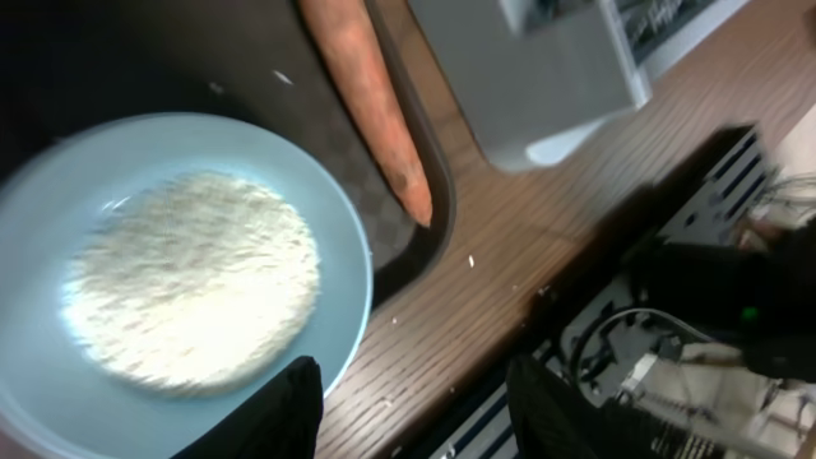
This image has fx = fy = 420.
Prompt: Fingertips to the bowl at x=74, y=413: how far, in centimeters?
Response: about 13.0 centimetres

Prompt: hand lined up w/ the carrot at x=338, y=21 to within 5.1 centimetres? Write 1 for yes and 0 for no.
Response: 0

Prompt: From the tips of the fingers, how far is it to the brown tray at x=211, y=56, in centimeters?
Response: about 15.8 centimetres

Prompt: Give me the depth of the carrot at x=338, y=21. Measure in centimeters.
Response: about 17.5 centimetres

